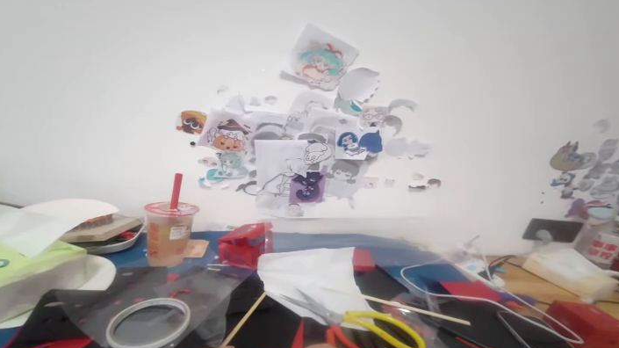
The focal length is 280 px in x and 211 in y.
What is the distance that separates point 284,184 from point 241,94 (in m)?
0.277

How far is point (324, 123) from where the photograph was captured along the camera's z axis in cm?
64.0

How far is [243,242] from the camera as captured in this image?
22.01 inches

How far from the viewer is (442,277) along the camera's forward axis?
22.58 inches

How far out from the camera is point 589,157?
833 millimetres

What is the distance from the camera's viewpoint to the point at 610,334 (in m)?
0.453

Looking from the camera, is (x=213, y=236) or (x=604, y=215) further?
(x=604, y=215)

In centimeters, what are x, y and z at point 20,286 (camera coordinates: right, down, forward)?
(-34.0, 17.7, 30.8)

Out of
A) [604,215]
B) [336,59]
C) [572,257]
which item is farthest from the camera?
[604,215]

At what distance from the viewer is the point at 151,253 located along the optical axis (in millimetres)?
458

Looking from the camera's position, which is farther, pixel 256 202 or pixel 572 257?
pixel 572 257

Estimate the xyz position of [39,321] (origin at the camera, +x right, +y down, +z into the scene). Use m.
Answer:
(-0.311, 0.226, 0.300)

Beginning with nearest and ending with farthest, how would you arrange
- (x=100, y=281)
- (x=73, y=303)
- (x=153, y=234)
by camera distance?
1. (x=73, y=303)
2. (x=100, y=281)
3. (x=153, y=234)

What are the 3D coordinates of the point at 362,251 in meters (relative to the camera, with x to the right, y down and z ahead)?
(0.115, 0.225, 0.608)

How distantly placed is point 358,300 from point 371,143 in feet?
1.403

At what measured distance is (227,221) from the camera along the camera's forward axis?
2.200 ft

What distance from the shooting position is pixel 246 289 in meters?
0.432

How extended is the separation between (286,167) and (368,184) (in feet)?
0.719

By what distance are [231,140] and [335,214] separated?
35.6 centimetres

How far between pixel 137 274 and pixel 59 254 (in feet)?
0.389

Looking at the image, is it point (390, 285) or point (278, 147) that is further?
point (278, 147)

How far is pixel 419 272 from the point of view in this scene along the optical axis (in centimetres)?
58.0

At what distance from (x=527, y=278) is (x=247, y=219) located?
0.784 metres
